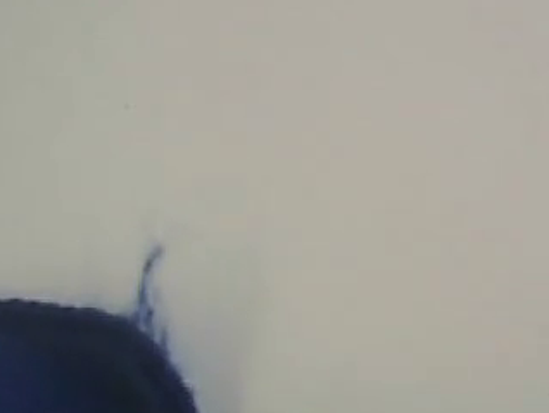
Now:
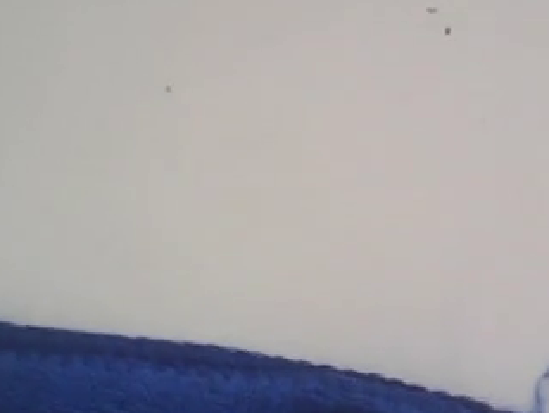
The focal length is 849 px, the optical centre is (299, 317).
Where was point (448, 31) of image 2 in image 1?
out of view
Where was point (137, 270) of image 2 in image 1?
out of view
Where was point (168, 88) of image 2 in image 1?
out of view
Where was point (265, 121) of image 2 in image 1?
out of view
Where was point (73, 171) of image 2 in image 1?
out of view
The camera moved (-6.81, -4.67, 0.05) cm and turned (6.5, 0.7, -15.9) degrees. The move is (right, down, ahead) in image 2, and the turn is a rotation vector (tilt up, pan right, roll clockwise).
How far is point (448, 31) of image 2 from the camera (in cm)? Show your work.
Same point in image 1: out of view, so can't triangulate
Estimated depth ≈ 18.7 cm
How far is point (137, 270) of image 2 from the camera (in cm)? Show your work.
Same point in image 1: out of view, so can't triangulate
Estimated depth ≈ 17.5 cm
